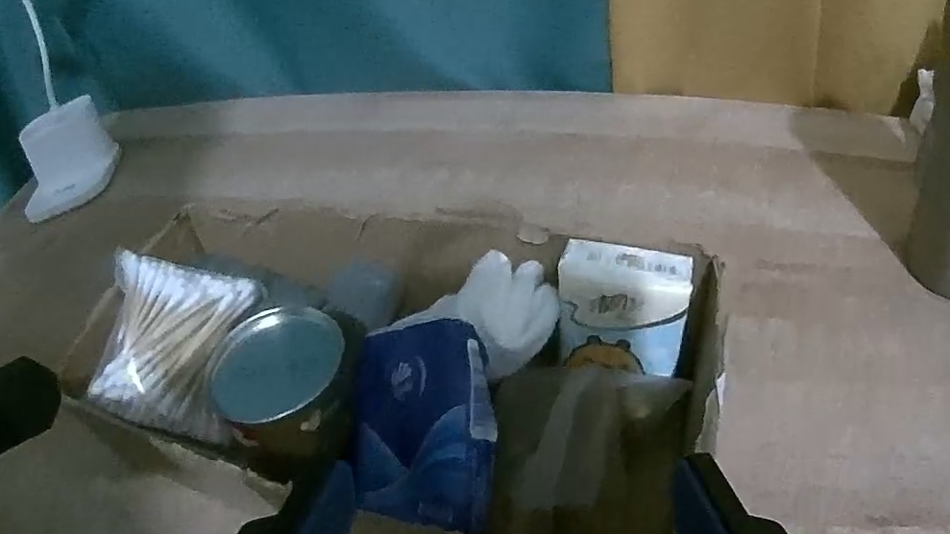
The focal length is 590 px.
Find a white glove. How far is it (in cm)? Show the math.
Location: (516, 302)
Edges: (460, 287), (521, 368)
Span in the image = sqrt((521 - 460)^2 + (368 - 287)^2) = 101 px
True span ≈ 3.4 cm
Distance from the camera = focal length * true span / span in the image = 590 * 3.4 / 101 = 19.9 cm
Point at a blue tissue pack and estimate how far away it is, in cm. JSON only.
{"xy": [425, 417], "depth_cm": 17.6}
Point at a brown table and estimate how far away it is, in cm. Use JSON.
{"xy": [857, 407], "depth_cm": 22.5}
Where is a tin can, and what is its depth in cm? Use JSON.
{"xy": [280, 366], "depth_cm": 19.4}
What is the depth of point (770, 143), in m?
0.38
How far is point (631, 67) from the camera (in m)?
0.43
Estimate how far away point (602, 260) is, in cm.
20.1
